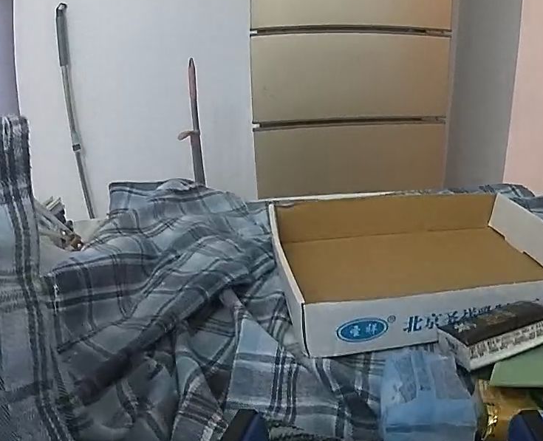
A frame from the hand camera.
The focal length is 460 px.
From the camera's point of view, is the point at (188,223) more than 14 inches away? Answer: Yes.
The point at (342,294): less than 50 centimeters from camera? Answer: Yes.
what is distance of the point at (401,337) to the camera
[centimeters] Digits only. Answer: 27
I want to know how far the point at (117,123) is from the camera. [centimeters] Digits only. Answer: 164
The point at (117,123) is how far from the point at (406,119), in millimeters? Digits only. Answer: 1060
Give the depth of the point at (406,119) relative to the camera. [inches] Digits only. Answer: 46
